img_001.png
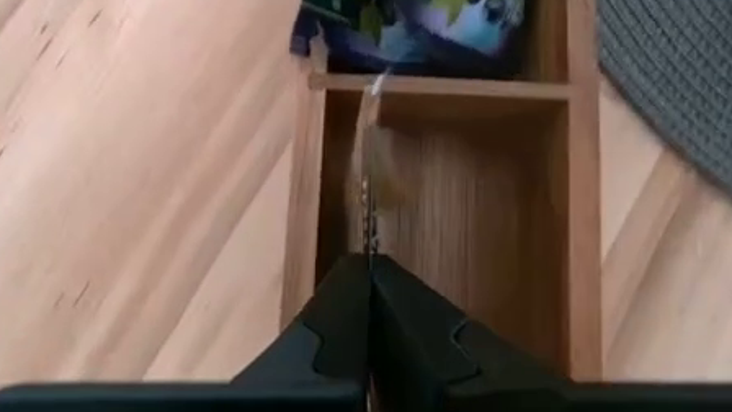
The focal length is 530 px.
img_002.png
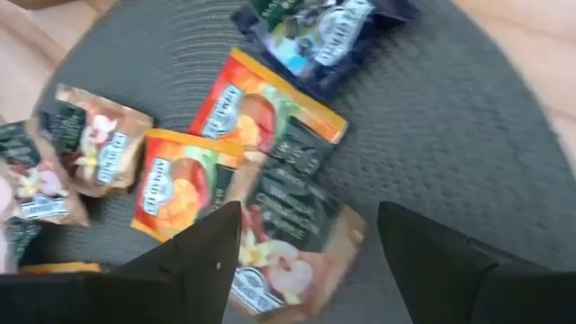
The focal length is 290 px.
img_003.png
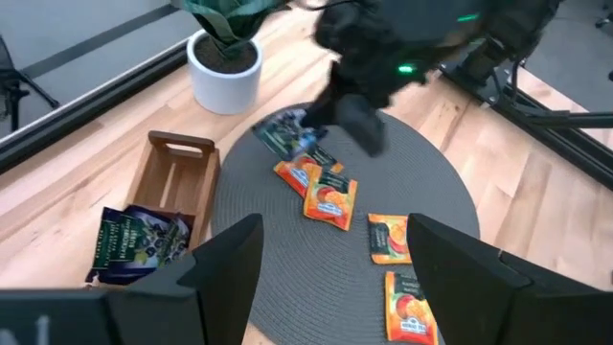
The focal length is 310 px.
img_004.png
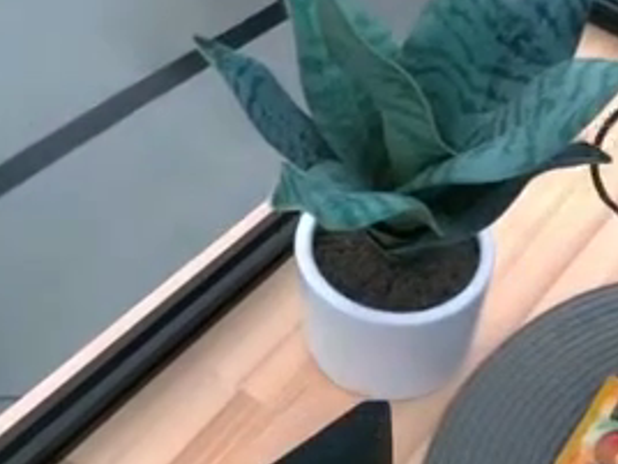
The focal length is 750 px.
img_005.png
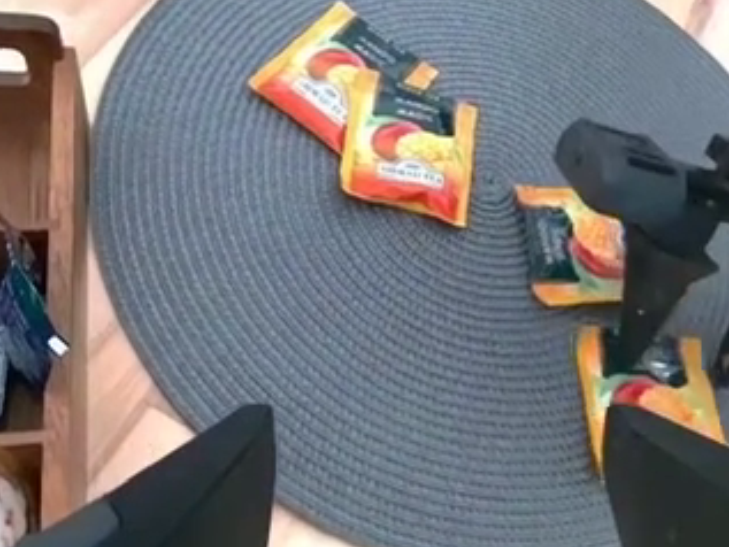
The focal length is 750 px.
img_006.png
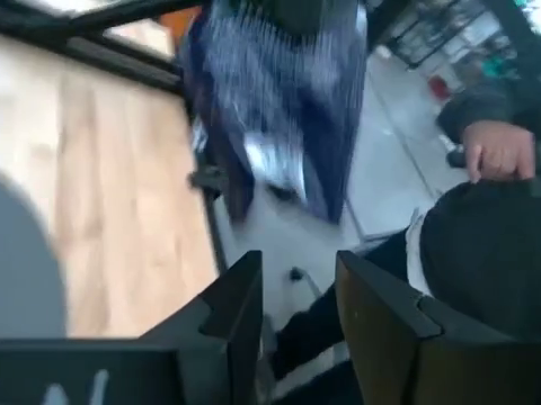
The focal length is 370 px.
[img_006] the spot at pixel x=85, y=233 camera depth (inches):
16.0
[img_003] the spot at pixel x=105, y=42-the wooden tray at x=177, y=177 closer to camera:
wooden tray at x=177, y=177
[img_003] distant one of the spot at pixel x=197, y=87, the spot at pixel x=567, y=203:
spot at pixel x=567, y=203
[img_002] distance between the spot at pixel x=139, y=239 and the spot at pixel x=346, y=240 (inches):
5.3
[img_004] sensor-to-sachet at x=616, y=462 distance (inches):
13.5
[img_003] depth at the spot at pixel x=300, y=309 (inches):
13.5
